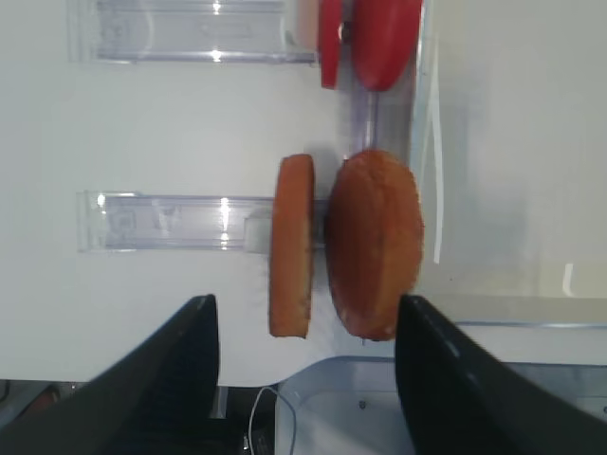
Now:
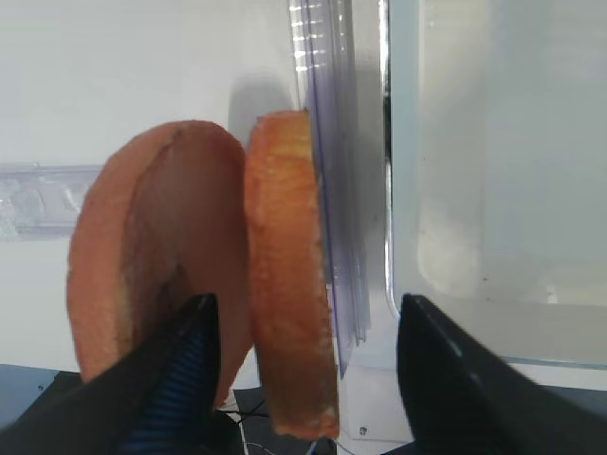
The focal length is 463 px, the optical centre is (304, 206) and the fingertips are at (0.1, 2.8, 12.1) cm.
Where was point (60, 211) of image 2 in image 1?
[147, 229]
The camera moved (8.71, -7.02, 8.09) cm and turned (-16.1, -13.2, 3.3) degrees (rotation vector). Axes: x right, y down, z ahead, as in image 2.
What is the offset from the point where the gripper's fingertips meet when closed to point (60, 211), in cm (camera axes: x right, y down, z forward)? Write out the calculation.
Match in image 1: (147, 229)
Lens distortion: small
Without the rotation = (147, 229) rotated by (16.1, 13.2, -3.3) degrees = (255, 104)
Parallax in x = 255 - 60 = 195 px
Pixels from centre = 255 - 304 = -49 px
Depth = (focal length * move right - pixels from centre * move ahead) / parallax = (463 * 8.71 - (-49) * 8.09) / 195 = (4032.73 - (-396.41)) / 195 = 4429.14 / 195 = 22.7 cm
Right of the camera ~ -11.8 cm
Down from the camera ~ 0.3 cm
From the fingertips = (right, down, depth) - fingertips = (-11.8, 0.3, 22.7) - (0.1, 2.8, 12.1) = (-11.9, -2.5, 10.6) cm
Between the fingers? no
